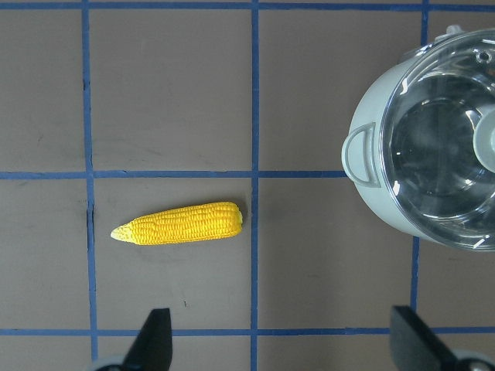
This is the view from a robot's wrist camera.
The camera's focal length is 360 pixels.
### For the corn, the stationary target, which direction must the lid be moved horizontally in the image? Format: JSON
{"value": "left"}

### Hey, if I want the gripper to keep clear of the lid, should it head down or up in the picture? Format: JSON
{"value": "down"}

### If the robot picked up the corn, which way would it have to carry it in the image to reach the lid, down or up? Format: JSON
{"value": "up"}

